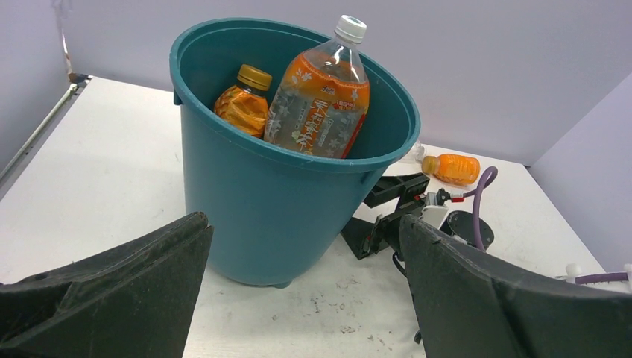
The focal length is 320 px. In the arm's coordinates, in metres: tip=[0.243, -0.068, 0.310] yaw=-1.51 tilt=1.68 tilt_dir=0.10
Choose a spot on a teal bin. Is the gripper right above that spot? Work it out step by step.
Teal bin: at (279, 197)
Going straight down, the gripper lands: below the picture
Error right in the picture: about 0.002 m
Error up in the picture: about 0.092 m
Picture right, in the arm's axes = (cos(yaw), sin(yaw)) = (cos(-1.51), sin(-1.51)) = (0.061, -0.998)
Picture up, in the arm's axes = (-sin(yaw), cos(yaw)) = (0.998, 0.061)
Move = error right * picture right + error up * picture up = 0.002 * (0.061, -0.998) + 0.092 * (0.998, 0.061) = (0.092, 0.004) m
Goal = tip + move = (0.243, -0.068) + (0.092, 0.004) = (0.335, -0.064) m
Distance to move = sqrt(0.092^2 + 0.004^2) = 0.092 m
Lined up (within 0.02 m)? 0.092 >= 0.02, so no
